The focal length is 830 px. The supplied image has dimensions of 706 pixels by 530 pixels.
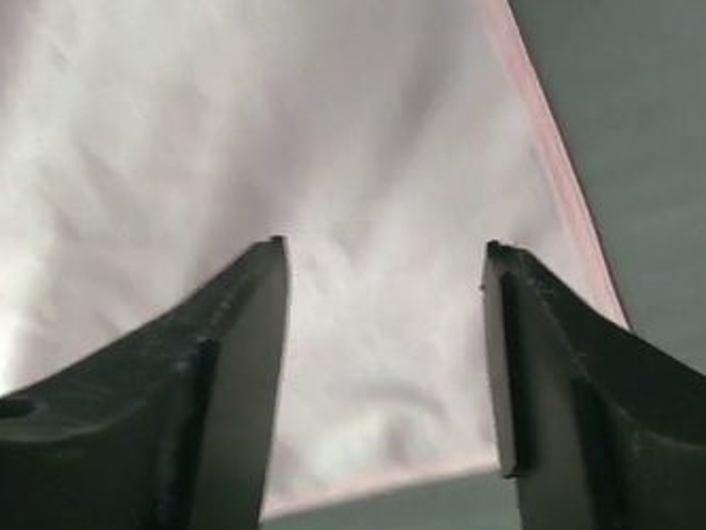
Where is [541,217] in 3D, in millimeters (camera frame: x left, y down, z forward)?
(-49, -12, 212)

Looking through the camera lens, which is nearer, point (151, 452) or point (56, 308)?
point (151, 452)

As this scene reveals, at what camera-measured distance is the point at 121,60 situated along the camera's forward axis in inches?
8.45

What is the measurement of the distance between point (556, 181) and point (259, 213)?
0.08 m

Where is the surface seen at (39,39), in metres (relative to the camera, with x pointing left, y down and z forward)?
(0.082, -0.059, 0.217)

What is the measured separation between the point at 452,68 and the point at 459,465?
122mm

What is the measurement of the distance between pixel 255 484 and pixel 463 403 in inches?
5.04

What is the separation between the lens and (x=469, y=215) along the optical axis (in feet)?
0.71

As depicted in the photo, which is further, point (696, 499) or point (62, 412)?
point (62, 412)

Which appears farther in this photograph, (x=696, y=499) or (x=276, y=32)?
(x=276, y=32)

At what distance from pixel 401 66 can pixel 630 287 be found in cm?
8.4

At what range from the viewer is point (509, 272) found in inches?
5.26

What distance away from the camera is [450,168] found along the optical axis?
211 mm

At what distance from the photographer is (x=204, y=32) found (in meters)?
0.21

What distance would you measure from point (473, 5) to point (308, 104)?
49 millimetres

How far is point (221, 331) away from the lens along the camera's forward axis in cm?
10.4

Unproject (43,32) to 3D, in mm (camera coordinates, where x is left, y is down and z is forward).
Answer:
(81, -61, 215)

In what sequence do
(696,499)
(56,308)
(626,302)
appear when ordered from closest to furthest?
(696,499)
(626,302)
(56,308)

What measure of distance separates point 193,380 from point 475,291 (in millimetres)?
144

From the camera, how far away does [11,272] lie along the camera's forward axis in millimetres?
254

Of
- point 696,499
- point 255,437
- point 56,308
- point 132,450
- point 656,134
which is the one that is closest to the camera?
point 696,499

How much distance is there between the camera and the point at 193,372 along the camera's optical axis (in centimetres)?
9.2

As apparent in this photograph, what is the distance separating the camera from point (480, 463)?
25.4 cm
